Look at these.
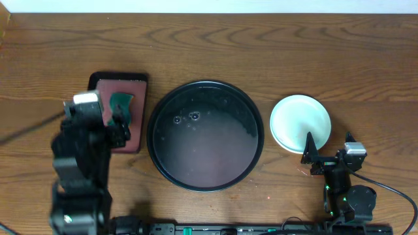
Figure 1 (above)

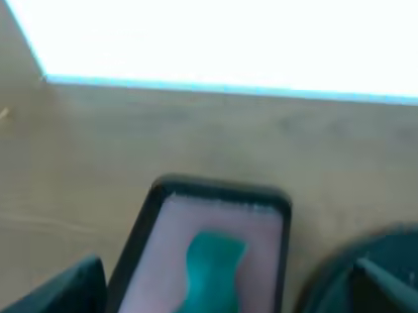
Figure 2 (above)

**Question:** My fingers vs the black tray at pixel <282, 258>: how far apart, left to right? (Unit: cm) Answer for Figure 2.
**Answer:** 6.7 cm to the right

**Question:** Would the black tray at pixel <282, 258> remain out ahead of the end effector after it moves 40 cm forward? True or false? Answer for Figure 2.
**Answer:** false

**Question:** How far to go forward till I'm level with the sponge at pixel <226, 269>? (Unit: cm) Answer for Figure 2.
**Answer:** 20.3 cm

